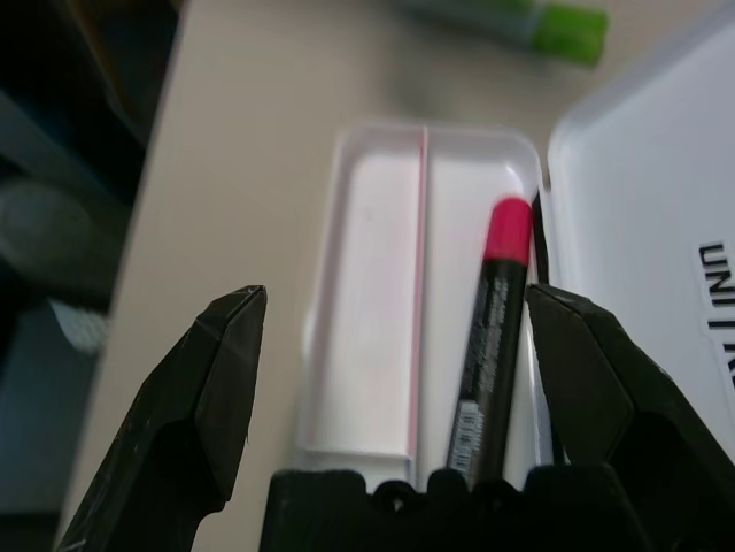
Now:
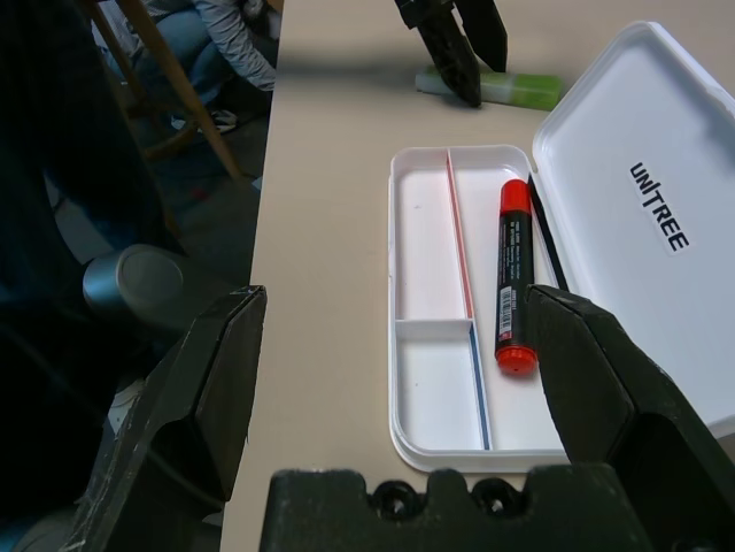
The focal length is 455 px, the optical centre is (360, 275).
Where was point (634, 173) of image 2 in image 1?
[705, 255]
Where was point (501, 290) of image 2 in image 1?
[462, 404]
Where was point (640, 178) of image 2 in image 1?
[717, 275]
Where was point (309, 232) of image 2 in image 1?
[204, 248]
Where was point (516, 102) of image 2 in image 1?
[539, 47]
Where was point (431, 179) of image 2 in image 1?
[394, 171]
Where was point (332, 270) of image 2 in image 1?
hidden
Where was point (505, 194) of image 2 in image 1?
[495, 227]
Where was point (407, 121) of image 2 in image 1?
[376, 62]
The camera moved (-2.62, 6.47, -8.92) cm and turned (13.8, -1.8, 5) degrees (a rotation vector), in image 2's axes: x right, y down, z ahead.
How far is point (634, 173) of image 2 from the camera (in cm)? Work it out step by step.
Match in image 1: (705, 255)
Lens distortion: small
Without the rotation = (705, 255) rotated by (-13.8, 1.8, -5) degrees = (734, 334)
Disparity in y = 334 - 173 = 161 px
Pixels from centre = 334 - 275 = 59 px
Depth = (focal length * move down - pixels from centre * move ahead) / disparity = (455 * 6.47 - 59 * (-8.92)) / 161 = (2943.85 - (-526.28)) / 161 = 3470.13 / 161 = 21.6 cm
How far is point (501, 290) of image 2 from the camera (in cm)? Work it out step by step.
Match in image 1: (462, 404)
Lens distortion: small
Without the rotation = (462, 404) rotated by (-13.8, 1.8, -5) degrees = (506, 524)
Disparity in y = 524 - 290 = 234 px
Pixels from centre = 524 - 275 = 249 px
Depth = (focal length * move down - pixels from centre * move ahead) / disparity = (455 * 6.47 - 249 * (-8.92)) / 234 = (2943.85 - (-2221.08)) / 234 = 5164.93 / 234 = 22.1 cm
